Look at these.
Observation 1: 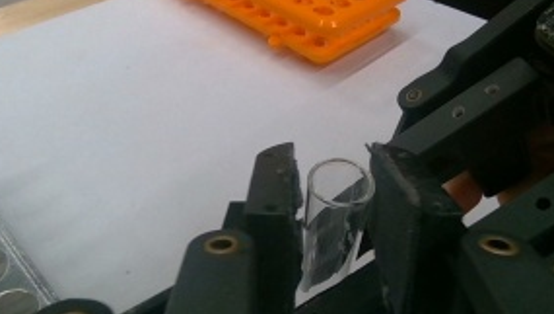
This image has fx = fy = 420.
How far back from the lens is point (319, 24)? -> 339 millimetres
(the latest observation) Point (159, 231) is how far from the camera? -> 248 millimetres
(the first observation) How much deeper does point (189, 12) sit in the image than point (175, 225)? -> 187 millimetres
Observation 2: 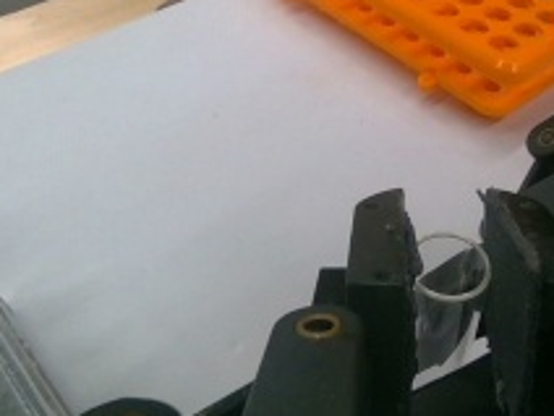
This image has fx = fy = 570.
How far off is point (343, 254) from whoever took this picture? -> 273 millimetres
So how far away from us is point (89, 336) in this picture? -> 258 millimetres
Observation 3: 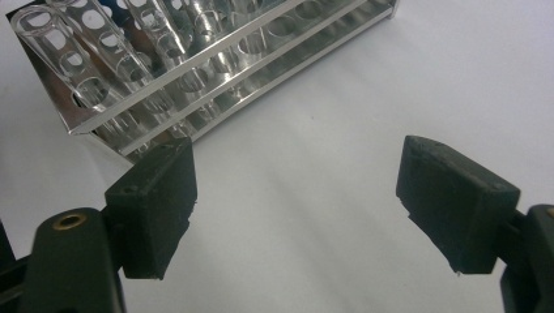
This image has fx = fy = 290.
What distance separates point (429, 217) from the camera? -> 86 millimetres
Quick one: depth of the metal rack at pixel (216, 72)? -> 175 millimetres
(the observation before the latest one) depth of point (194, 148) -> 332 millimetres
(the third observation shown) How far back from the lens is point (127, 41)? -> 145 millimetres
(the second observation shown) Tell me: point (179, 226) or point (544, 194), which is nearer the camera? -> point (544, 194)
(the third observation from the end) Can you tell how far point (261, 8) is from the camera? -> 397 millimetres
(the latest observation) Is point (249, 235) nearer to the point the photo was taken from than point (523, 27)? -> yes
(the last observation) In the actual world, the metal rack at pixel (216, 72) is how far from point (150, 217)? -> 125 millimetres
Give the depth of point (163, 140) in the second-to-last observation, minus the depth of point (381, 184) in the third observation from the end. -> 243 millimetres
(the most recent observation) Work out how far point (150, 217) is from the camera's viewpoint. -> 69 millimetres
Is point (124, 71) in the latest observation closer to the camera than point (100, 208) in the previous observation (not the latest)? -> yes
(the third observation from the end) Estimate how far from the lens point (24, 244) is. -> 238 millimetres
